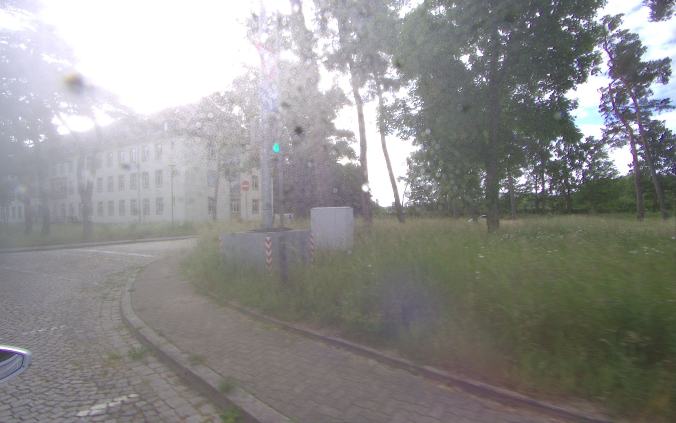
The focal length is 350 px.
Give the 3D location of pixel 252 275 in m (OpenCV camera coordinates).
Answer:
(-1.54, 1.00, 6.22)

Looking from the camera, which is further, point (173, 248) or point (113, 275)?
point (173, 248)

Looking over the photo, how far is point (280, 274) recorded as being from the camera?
17.8ft

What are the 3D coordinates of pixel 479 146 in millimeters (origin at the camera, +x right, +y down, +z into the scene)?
(6402, -3143, 15738)

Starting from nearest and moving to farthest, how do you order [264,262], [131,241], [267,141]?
[264,262] < [267,141] < [131,241]

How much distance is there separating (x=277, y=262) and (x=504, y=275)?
4.01m

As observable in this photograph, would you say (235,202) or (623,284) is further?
(235,202)

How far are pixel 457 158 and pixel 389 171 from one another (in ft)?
52.8

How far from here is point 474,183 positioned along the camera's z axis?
59.9ft

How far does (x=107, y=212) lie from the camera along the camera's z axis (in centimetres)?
5267

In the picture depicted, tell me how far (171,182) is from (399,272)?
4556 cm

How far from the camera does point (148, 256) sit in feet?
48.2

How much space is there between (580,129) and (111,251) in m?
22.3

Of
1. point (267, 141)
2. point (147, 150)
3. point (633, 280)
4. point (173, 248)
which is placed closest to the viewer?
point (633, 280)

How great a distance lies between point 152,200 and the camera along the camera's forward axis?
46951mm

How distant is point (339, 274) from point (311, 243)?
7.02ft

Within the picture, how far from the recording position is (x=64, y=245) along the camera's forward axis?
20.2m

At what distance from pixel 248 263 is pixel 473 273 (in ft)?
11.3

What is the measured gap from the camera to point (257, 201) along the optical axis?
180 ft

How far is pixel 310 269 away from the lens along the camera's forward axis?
595 cm

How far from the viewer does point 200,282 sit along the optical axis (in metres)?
7.36

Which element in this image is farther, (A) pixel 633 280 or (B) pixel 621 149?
(B) pixel 621 149

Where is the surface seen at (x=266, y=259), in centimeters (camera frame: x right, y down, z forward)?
(-135, 74, 647)
